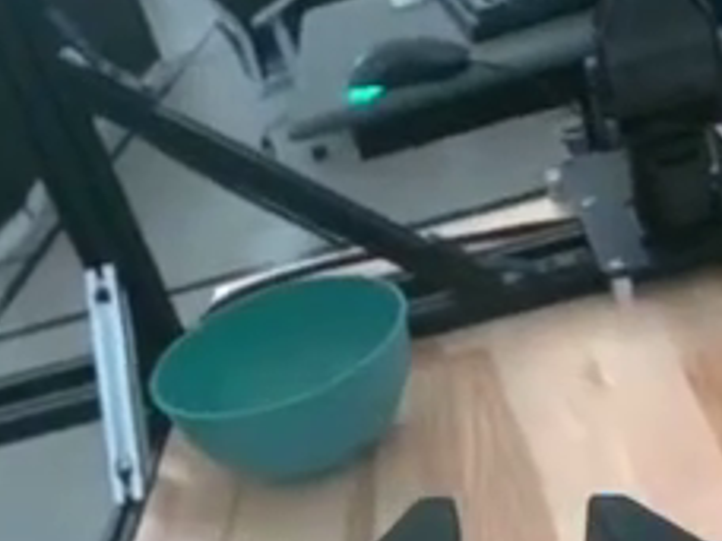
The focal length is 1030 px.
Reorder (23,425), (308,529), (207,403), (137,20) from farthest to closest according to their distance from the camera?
(137,20), (23,425), (207,403), (308,529)

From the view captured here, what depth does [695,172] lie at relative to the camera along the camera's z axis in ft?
2.11

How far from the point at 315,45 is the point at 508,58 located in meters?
0.34

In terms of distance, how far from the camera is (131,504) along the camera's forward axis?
23.97 inches

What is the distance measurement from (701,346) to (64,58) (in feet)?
1.32

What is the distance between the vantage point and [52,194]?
64.6 centimetres

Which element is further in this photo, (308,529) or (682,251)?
(682,251)

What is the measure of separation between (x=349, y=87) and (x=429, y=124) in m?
0.09

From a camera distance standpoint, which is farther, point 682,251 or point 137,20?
point 137,20

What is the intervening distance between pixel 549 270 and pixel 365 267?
0.16 meters

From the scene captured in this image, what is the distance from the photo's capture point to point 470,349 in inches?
25.62

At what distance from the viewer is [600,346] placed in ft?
2.00

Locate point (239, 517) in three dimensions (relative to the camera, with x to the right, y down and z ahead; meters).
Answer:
(-0.067, 0.137, 0.562)

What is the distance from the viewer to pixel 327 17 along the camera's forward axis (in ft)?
4.60

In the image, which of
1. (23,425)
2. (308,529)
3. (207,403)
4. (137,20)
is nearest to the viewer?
(308,529)

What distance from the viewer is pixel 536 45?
989 millimetres

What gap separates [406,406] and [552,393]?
0.09 meters

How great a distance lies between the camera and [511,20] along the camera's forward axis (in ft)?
3.47

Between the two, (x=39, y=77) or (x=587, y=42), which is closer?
(x=39, y=77)

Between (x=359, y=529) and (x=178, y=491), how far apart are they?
13.6 cm

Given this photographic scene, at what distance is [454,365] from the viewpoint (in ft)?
2.10

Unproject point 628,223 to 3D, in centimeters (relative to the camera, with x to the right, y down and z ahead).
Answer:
(18.1, -3.1, 68.9)

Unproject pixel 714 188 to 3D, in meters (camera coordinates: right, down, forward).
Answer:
(0.229, -0.053, 0.660)
